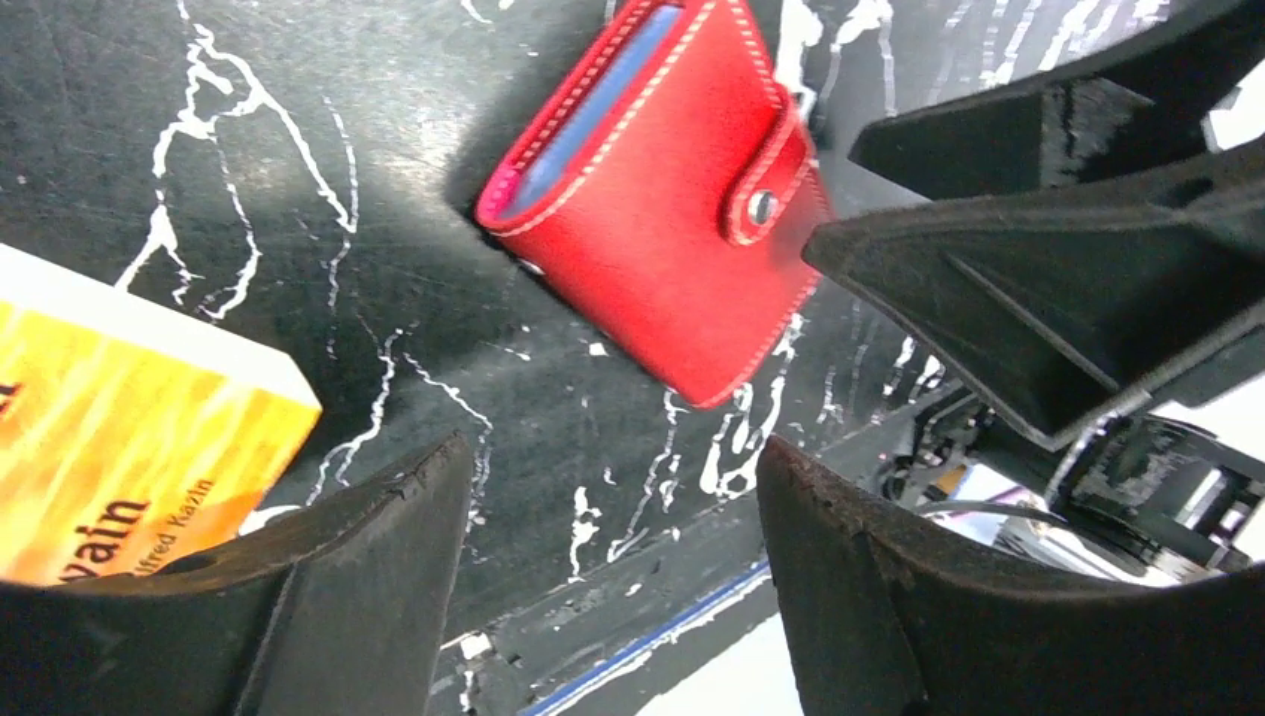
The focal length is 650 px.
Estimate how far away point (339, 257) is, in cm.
13.3
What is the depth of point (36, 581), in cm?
10.5
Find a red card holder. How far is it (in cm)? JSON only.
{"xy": [677, 215], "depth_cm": 15.6}
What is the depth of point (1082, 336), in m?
0.15
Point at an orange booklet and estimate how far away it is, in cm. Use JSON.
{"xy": [160, 413], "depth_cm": 10.4}
